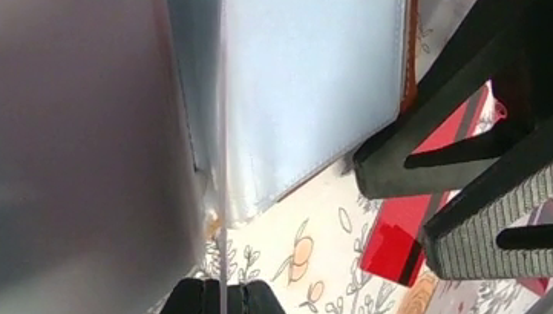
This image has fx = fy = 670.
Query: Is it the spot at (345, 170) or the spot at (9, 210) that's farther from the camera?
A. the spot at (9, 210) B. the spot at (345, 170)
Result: B. the spot at (345, 170)
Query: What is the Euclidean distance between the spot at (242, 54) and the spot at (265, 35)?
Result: 0.7 centimetres
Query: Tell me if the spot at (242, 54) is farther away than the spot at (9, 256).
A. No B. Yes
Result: B. Yes
